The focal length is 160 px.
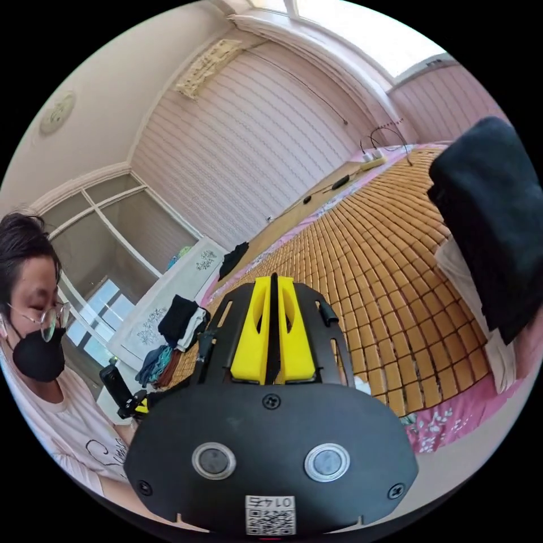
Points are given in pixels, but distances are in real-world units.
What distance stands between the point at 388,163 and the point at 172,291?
1952 millimetres

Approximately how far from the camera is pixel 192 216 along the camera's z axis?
1.974 metres

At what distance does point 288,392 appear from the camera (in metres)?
0.046

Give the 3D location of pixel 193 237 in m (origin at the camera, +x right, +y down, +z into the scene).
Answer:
(-1.149, -0.575, 2.103)

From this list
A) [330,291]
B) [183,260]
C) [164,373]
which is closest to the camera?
[330,291]

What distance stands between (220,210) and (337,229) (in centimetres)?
176.6

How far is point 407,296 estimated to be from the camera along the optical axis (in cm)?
20.2

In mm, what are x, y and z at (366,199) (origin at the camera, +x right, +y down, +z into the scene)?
(358, -293, 501)

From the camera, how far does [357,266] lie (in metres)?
0.339

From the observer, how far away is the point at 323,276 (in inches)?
16.47

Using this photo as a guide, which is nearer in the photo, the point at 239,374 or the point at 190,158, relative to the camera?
the point at 239,374

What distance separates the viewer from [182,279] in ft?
5.094

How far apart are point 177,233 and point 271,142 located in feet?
5.569

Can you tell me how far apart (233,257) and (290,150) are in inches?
52.70

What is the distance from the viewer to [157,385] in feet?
2.287

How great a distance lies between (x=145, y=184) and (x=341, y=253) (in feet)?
9.184

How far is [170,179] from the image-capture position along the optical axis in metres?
1.644

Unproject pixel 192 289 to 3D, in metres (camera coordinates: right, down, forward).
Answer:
(-0.863, 0.140, 1.567)

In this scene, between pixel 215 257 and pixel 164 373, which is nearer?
pixel 164 373

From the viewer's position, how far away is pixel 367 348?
0.672 ft

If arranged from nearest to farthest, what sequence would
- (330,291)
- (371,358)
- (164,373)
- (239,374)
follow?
(239,374)
(371,358)
(330,291)
(164,373)

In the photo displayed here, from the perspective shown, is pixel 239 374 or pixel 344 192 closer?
pixel 239 374

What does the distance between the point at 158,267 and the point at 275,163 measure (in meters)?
1.848
